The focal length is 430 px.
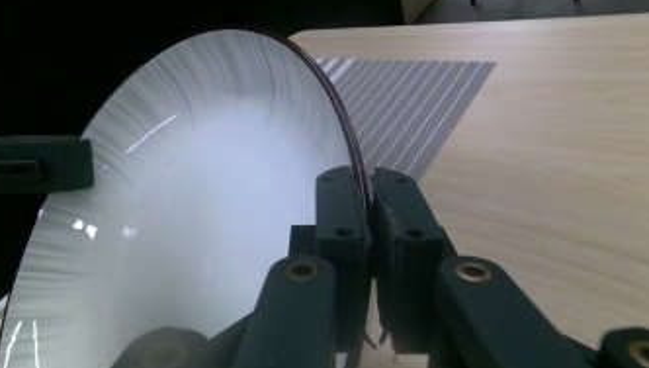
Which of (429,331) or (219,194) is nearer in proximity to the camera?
(429,331)

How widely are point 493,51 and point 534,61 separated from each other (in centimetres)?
4.1

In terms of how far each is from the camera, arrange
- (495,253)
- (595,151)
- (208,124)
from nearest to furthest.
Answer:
(208,124)
(495,253)
(595,151)

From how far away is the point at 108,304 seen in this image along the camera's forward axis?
7.30 inches

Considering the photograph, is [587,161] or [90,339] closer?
[90,339]

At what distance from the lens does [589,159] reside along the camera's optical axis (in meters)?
0.252

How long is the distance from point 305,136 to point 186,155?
6.4 centimetres

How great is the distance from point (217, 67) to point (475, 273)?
0.462 ft

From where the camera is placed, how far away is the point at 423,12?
1.931 m

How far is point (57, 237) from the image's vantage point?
7.52 inches

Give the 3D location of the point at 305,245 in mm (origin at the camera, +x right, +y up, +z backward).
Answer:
(-4, -12, -84)

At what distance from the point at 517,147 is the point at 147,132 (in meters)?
0.225

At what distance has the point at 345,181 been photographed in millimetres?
104

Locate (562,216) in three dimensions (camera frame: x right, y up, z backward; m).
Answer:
(0.130, -0.018, -0.233)

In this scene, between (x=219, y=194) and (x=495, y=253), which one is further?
(x=495, y=253)

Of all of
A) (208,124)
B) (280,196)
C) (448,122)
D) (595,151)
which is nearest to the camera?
(280,196)

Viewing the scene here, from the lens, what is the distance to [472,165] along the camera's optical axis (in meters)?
0.284

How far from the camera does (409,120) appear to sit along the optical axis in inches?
13.52

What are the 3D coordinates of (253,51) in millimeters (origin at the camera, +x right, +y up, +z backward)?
(-28, 52, -165)

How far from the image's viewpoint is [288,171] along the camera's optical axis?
0.162 m

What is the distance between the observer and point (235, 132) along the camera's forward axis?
178 millimetres

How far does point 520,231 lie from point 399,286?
7.26 inches

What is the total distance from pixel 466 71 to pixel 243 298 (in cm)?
28.5
